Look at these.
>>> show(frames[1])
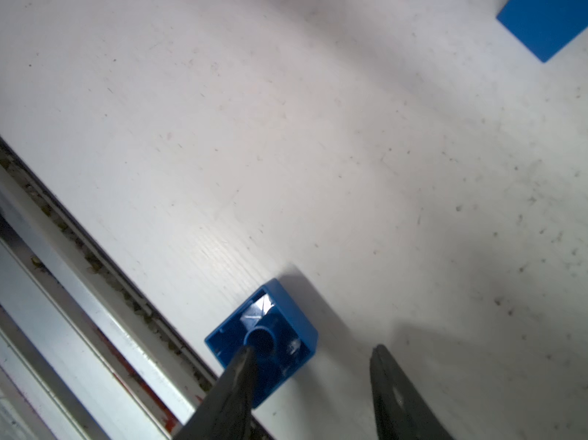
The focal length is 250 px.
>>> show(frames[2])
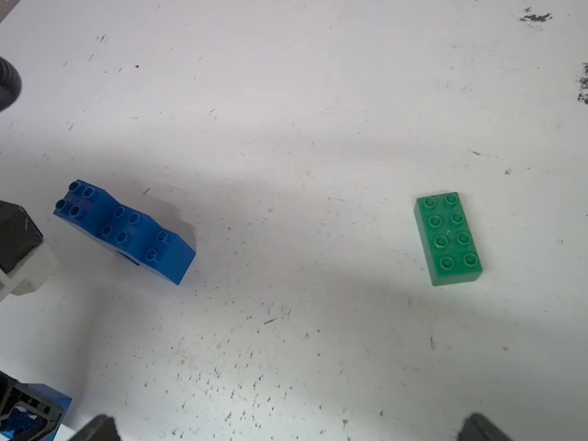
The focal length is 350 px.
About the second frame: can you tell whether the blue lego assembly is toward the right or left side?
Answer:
left
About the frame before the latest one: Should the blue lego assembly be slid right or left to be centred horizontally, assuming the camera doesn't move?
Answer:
left
